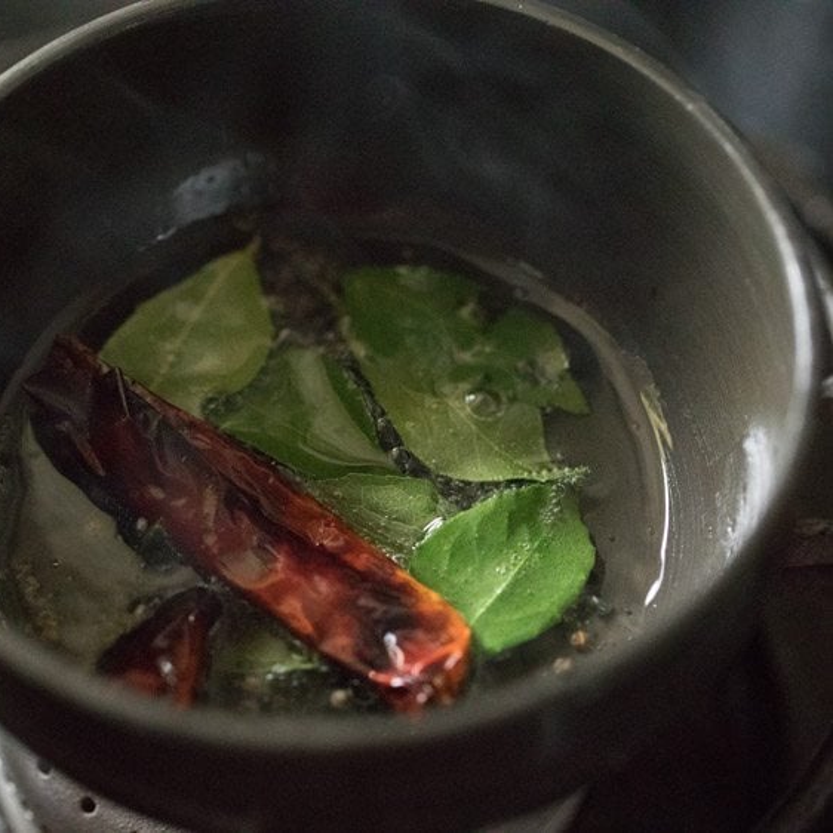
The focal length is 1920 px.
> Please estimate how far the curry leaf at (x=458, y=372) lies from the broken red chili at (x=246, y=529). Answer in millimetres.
Roughly 34 millimetres.
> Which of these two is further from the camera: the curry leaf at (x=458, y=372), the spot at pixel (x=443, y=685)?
The curry leaf at (x=458, y=372).
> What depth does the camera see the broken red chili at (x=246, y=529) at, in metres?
Roughly 0.184 metres.
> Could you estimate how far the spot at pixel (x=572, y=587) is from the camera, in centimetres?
Roughly 18.3 centimetres.
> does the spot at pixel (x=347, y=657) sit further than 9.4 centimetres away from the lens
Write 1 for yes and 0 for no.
1
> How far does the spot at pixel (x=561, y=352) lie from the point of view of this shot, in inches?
Roughly 8.1 inches.
